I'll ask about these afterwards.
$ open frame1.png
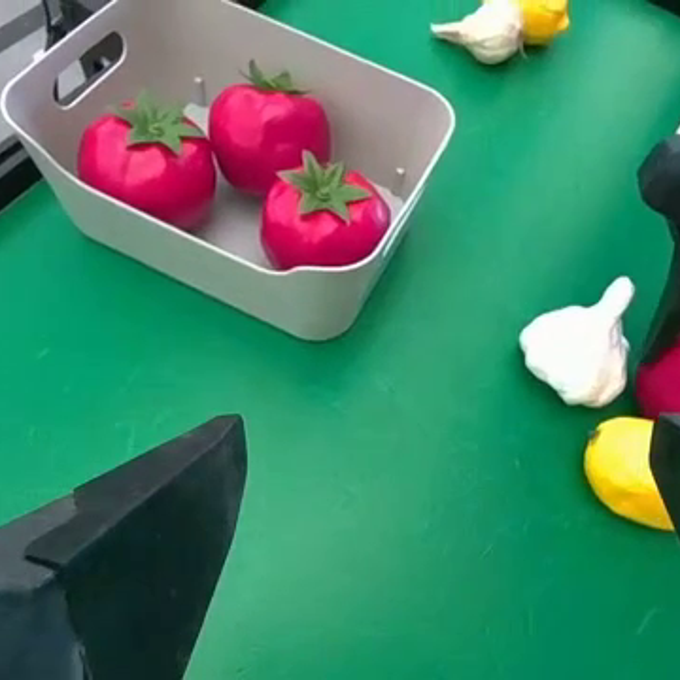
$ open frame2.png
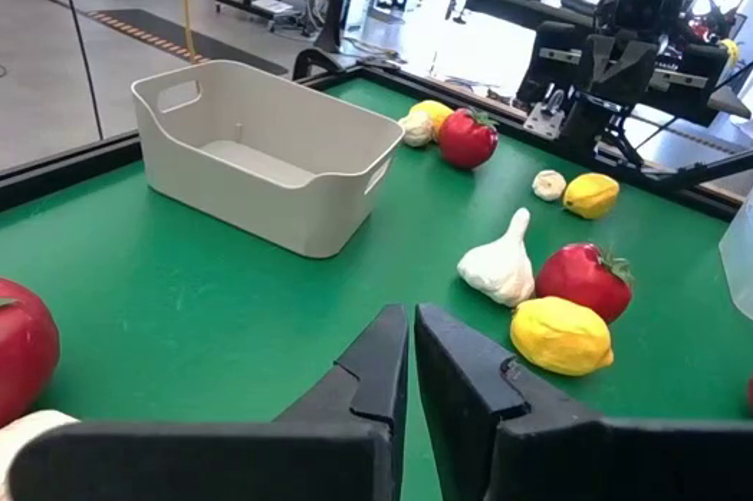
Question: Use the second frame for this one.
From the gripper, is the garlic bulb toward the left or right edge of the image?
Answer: right

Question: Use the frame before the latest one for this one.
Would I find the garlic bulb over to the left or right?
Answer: right

